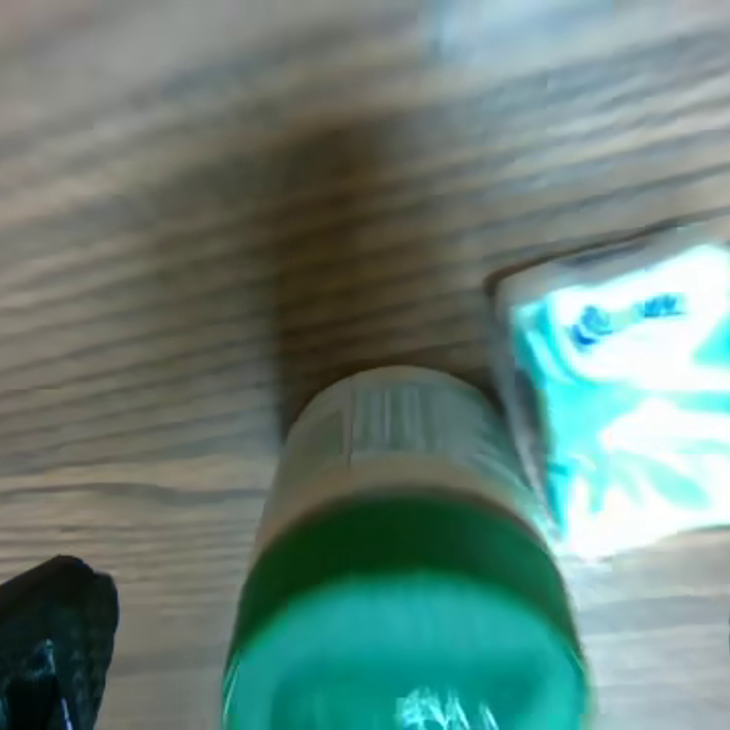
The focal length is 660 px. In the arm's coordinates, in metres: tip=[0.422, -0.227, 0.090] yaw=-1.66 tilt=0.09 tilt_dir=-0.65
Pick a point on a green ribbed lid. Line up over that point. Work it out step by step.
Green ribbed lid: pixel (406, 629)
Spot straight below the gripper: (410, 524)
Gap right in the picture: about -0.002 m
Gap up in the picture: about -0.013 m
Picture right, in the arm's axes = (cos(yaw), sin(yaw)) = (cos(-1.66), sin(-1.66)) = (-0.089, -0.996)
Picture up, in the arm's axes = (-sin(yaw), cos(yaw)) = (0.996, -0.089)
Move = gap right * picture right + gap up * picture up = -0.002 * (-0.089, -0.996) + (-0.013) * (0.996, -0.089) = (-0.013, 0.003) m
Target = tip + move = (0.422, -0.227) + (-0.013, 0.003) = (0.409, -0.224) m
Length of the move = sqrt((-0.013)^2 + 0.003^2) = 0.013 m
Lined up to begin with (within 0.02 m)? 0.013 < 0.02, so yes
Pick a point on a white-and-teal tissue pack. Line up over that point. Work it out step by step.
White-and-teal tissue pack: pixel (627, 353)
Spot straight below the gripper: (410, 524)
Gap right in the picture: about 0.050 m
Gap up in the picture: about 0.015 m
Picture right, in the arm's axes = (cos(yaw), sin(yaw)) = (cos(-1.66), sin(-1.66)) = (-0.089, -0.996)
Picture up, in the arm's axes = (-sin(yaw), cos(yaw)) = (0.996, -0.089)
Move = gap right * picture right + gap up * picture up = 0.050 * (-0.089, -0.996) + 0.015 * (0.996, -0.089) = (0.010, -0.051) m
Target = tip + move = (0.422, -0.227) + (0.010, -0.051) = (0.432, -0.278) m
Length of the move = sqrt(0.010^2 + (-0.051)^2) = 0.052 m
Lined up to begin with (within 0.02 m)? 0.052 >= 0.02, so no
